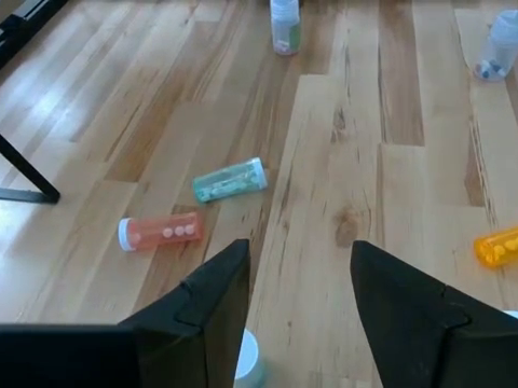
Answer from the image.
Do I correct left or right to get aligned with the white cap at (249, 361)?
left
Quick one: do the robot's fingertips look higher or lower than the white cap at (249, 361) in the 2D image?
higher
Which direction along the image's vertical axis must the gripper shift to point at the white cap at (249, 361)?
down
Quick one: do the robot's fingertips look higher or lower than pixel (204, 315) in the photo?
higher
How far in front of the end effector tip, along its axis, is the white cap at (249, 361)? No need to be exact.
4 cm
